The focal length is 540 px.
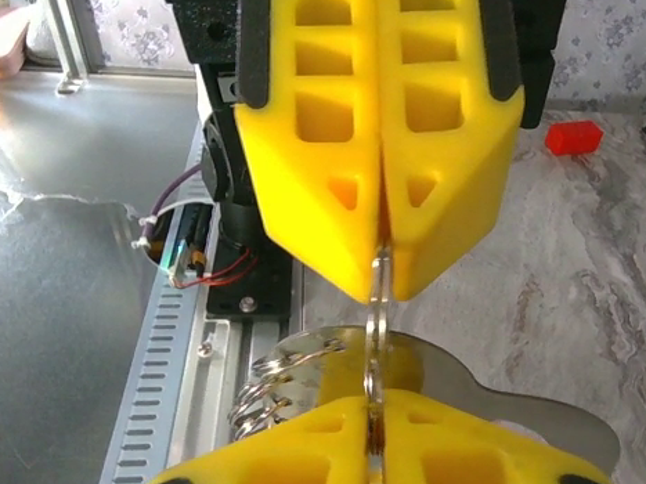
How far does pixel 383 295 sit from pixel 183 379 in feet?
1.208

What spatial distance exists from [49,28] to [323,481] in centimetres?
81.0

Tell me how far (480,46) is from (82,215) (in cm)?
51.7

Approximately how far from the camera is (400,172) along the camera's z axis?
0.087 metres

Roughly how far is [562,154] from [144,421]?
0.541m

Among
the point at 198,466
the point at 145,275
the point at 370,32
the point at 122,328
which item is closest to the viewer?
the point at 198,466

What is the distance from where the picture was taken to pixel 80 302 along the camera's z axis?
471 millimetres

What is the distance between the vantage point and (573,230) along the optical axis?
1.814 feet

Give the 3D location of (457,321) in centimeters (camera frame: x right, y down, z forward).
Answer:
(11.7, 6.9, 46.8)

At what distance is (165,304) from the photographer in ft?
1.552

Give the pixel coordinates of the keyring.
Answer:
(376,306)

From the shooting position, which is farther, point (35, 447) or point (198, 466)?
point (35, 447)

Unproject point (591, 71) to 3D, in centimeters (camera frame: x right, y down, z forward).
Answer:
(39.0, -24.9, 74.2)

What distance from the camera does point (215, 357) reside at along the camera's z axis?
0.438 meters

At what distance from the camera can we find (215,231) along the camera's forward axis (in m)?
0.537

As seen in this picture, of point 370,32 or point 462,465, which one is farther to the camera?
point 370,32

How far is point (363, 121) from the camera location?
0.091m

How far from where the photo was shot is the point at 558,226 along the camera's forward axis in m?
0.557
